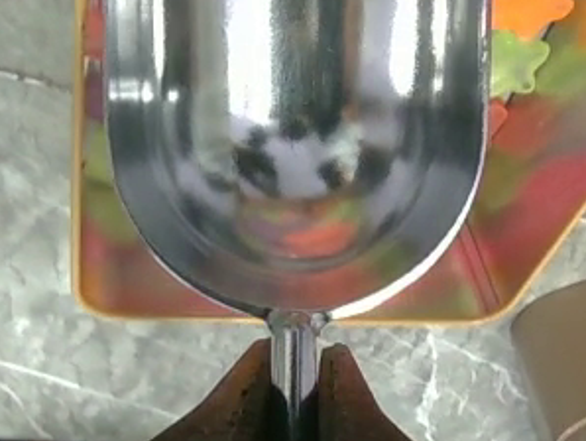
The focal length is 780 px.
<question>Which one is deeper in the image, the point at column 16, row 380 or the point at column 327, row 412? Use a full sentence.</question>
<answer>Checking the point at column 327, row 412 against the point at column 16, row 380, the farther from the camera turns out to be the point at column 16, row 380.</answer>
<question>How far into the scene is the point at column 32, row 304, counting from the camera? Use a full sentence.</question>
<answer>The distance from the camera to the point at column 32, row 304 comes out to 25.3 cm.</answer>
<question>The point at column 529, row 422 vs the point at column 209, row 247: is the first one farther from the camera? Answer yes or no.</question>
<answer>yes</answer>
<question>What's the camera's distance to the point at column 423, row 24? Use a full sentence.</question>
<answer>The estimated depth of the point at column 423, row 24 from the camera is 11.4 cm.</answer>
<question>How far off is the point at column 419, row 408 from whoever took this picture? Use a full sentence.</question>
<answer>Looking through the camera, the point at column 419, row 408 is about 35.1 cm away.</answer>
